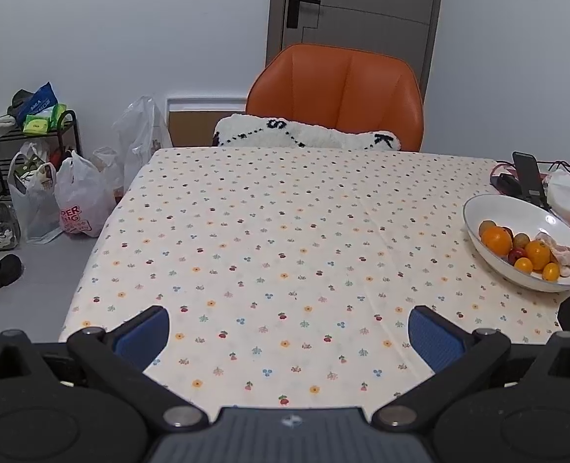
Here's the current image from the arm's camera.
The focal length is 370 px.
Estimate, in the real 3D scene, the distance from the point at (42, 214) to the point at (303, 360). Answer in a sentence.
It comes to 1.63 meters.
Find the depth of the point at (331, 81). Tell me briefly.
Roughly 0.95 meters from the viewpoint.
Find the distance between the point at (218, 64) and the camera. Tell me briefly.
Close to 1.65 meters.
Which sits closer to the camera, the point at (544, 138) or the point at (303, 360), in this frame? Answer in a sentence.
The nearer one is the point at (303, 360).
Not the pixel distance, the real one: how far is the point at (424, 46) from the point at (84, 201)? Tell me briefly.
Best guess: 1.84 meters.
